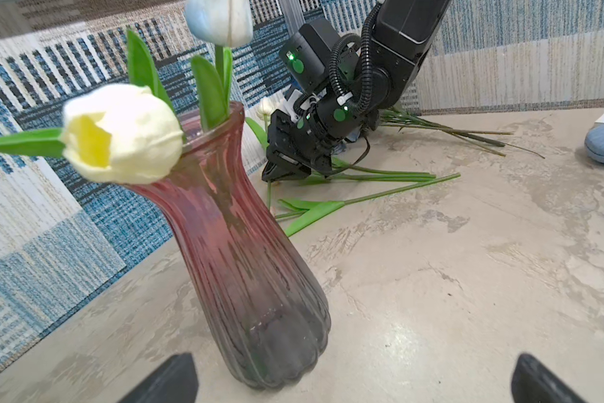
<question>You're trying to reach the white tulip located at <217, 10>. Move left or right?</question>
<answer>Left.</answer>
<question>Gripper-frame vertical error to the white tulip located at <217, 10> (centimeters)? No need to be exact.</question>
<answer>Up by 9 centimetres.</answer>
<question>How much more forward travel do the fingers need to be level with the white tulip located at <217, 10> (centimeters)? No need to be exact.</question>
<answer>Around 13 centimetres.</answer>
